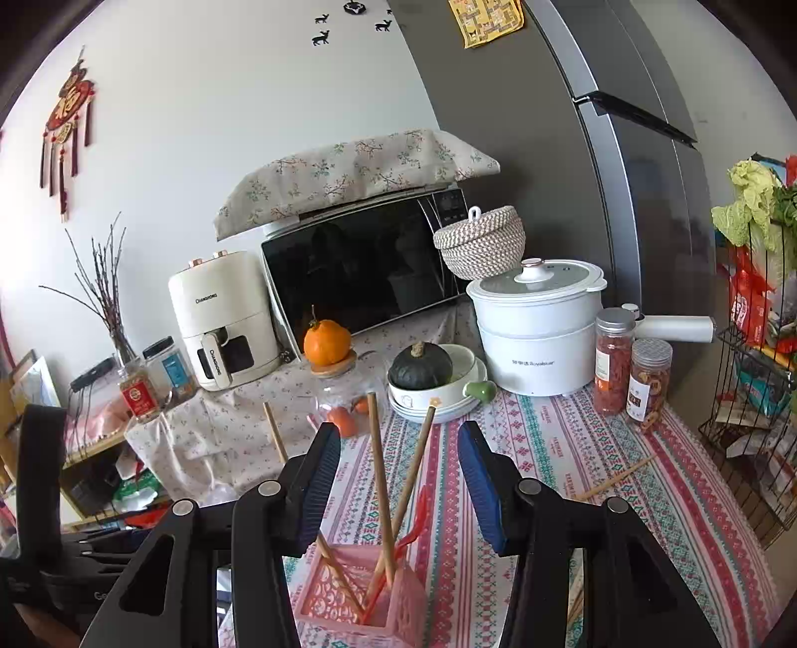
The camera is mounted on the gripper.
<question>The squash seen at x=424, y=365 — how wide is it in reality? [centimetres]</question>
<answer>9.8</answer>
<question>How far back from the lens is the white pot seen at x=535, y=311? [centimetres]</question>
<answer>38.9</answer>
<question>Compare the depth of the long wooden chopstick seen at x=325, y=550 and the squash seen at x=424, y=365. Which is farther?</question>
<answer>squash</answer>
